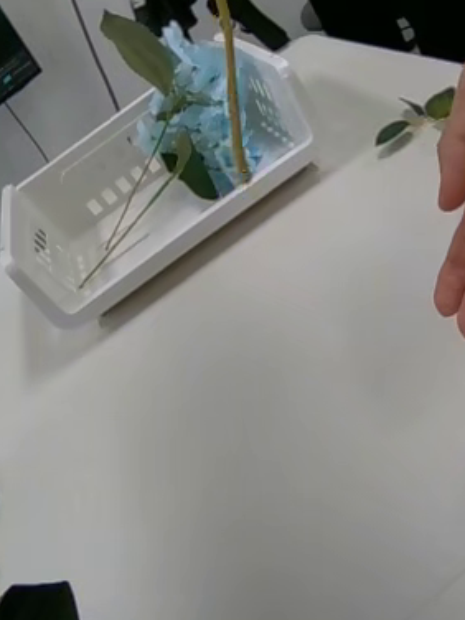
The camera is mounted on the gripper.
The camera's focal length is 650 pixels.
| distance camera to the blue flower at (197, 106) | 79 centimetres |
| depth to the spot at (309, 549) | 40 centimetres |
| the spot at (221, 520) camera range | 45 centimetres |
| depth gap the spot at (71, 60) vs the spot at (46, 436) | 154 centimetres |
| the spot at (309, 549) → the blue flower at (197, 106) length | 56 centimetres |
